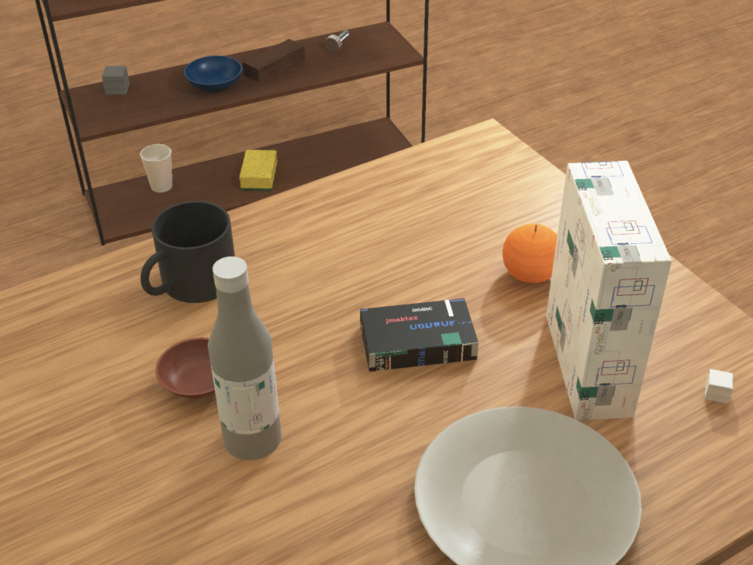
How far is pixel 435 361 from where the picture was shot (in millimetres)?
1125

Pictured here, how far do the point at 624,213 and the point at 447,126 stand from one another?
1.653 m

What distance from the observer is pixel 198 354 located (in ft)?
3.703

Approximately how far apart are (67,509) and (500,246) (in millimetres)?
605

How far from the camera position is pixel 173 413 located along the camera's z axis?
1077 mm

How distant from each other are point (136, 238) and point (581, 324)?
4.770 ft

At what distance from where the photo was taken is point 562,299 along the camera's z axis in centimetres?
110.0

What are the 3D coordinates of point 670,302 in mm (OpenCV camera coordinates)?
(348, 24, 1203)

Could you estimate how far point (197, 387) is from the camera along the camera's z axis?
3.611 feet

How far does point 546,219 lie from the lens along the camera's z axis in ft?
4.347

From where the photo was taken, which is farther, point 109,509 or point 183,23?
point 183,23

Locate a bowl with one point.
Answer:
[187, 369]

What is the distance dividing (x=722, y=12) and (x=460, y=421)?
2427 mm

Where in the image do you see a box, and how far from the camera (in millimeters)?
(418,334), 1125 millimeters

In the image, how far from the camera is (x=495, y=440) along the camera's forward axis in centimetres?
103.6

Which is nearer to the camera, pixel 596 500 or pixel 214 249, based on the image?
pixel 596 500

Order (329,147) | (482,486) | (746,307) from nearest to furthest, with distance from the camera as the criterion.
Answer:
(482,486)
(746,307)
(329,147)

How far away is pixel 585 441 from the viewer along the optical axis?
1026 mm

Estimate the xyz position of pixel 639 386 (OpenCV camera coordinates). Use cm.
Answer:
(26.8, 10.6, 103.7)
